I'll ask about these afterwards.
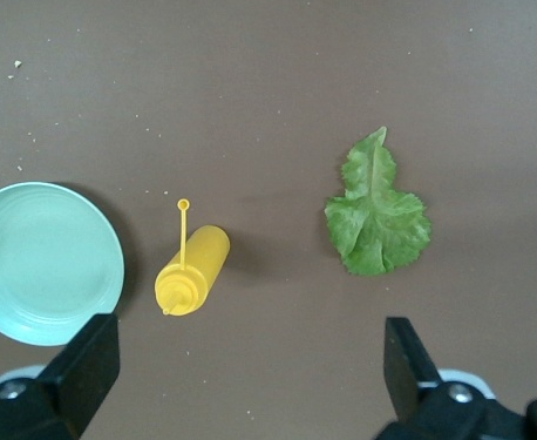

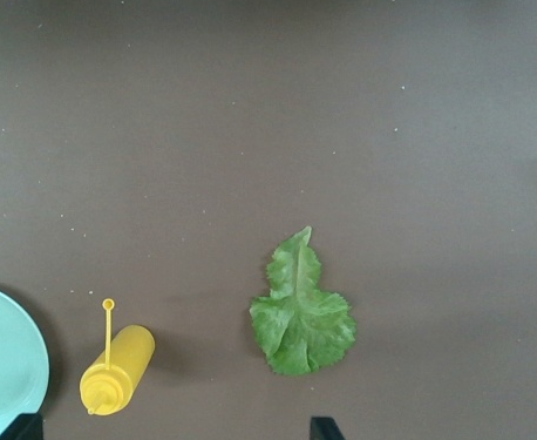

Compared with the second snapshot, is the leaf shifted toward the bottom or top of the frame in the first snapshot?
Top.
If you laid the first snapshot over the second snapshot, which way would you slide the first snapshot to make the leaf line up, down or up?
Down.
